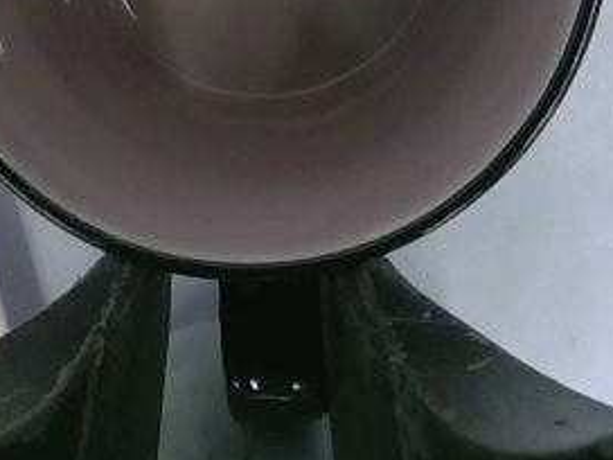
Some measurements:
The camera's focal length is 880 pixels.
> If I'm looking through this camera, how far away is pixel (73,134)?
4.6 in
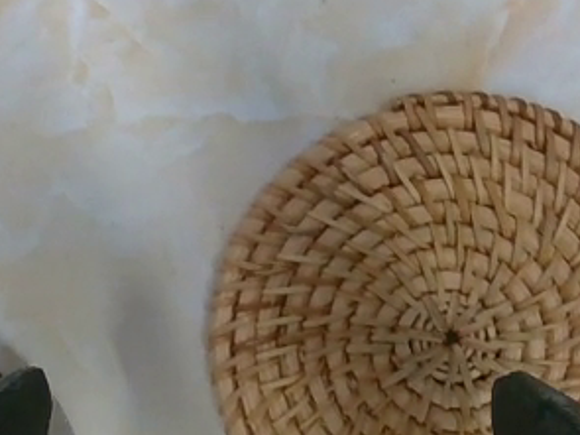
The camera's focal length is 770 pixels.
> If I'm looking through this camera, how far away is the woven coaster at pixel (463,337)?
6.5 in
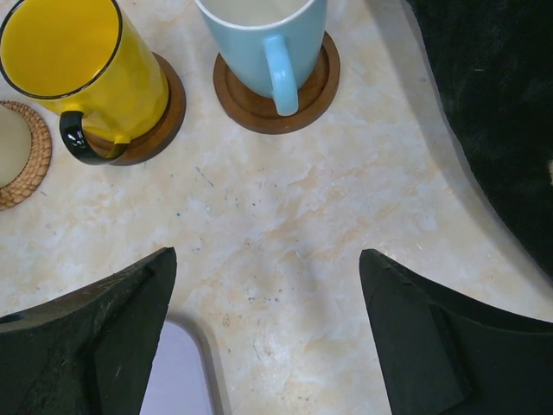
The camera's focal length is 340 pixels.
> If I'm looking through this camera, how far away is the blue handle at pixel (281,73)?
7.3 in
